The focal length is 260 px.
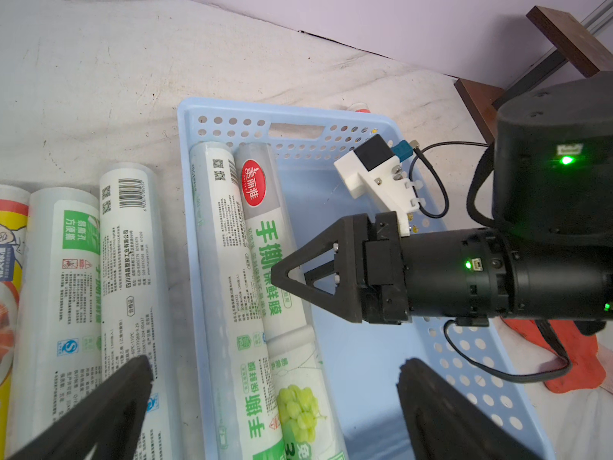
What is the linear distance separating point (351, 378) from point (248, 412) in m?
0.12

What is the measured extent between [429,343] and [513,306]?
0.17m

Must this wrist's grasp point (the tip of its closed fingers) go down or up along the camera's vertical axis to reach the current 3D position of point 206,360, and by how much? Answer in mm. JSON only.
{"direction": "down", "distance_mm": 28}

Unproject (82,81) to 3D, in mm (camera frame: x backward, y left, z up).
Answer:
(-277, 267, 166)

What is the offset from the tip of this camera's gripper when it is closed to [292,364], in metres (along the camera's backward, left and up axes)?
(-0.109, 0.002, -0.050)

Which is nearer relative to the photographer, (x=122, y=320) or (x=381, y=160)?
(x=122, y=320)

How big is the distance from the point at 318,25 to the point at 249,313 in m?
0.52

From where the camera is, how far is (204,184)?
237 mm

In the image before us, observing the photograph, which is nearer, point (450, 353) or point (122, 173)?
point (122, 173)

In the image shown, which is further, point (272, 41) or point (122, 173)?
point (272, 41)

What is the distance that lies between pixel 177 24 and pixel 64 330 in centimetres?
42.7

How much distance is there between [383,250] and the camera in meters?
0.17

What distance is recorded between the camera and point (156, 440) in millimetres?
155

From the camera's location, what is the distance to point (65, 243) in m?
0.17

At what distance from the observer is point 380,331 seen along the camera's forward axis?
0.980ft

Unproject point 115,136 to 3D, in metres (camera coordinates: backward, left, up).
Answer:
(-0.266, 0.214, 0.098)

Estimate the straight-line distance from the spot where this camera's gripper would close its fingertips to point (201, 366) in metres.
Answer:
0.09

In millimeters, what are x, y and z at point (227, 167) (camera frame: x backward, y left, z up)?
(-251, 81, 59)

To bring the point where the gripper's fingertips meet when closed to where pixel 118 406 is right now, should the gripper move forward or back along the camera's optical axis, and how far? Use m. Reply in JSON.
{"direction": "back", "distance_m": 0.022}

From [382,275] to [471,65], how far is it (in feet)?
2.28

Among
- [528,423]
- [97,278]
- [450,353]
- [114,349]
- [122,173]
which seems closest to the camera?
[114,349]

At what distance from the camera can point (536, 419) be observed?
22.8 cm

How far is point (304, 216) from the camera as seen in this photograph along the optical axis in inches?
12.61

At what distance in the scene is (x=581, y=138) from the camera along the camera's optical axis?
11.2 cm

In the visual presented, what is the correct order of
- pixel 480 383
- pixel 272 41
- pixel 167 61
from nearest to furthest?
pixel 480 383, pixel 167 61, pixel 272 41

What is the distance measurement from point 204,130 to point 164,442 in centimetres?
23.6

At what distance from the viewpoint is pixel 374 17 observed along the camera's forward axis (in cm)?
49.8
